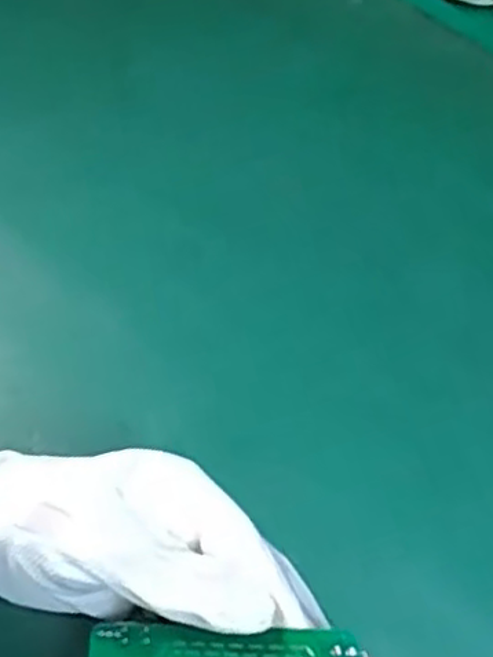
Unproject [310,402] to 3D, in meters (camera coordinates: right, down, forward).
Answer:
(0.031, 0.035, 0.400)

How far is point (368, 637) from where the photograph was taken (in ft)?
1.203

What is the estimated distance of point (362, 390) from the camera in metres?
0.399

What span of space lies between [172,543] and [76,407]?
13.9 centimetres

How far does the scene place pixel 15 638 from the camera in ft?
1.142

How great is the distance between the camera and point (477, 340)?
406 millimetres

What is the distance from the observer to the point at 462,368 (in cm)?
40.1

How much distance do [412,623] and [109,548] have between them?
6.18 inches

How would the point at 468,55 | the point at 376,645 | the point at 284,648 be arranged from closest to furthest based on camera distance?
the point at 284,648
the point at 376,645
the point at 468,55

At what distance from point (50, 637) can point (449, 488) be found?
0.184m

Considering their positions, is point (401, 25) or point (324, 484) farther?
point (401, 25)

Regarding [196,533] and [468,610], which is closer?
[196,533]

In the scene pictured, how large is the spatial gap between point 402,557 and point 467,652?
0.047m

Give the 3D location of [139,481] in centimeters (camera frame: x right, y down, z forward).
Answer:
(-3.8, 5.5, 30.1)

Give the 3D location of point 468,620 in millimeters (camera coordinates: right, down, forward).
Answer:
(97, 127, 369)

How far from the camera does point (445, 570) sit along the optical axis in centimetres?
37.4

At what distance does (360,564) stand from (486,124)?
0.257 meters

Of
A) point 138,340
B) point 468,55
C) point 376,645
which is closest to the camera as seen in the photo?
point 376,645

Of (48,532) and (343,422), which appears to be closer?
(48,532)

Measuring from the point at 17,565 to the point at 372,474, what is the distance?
16.3cm

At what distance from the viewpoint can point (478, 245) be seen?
434mm

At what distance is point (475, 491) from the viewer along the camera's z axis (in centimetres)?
38.1

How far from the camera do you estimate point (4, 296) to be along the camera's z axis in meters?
0.425
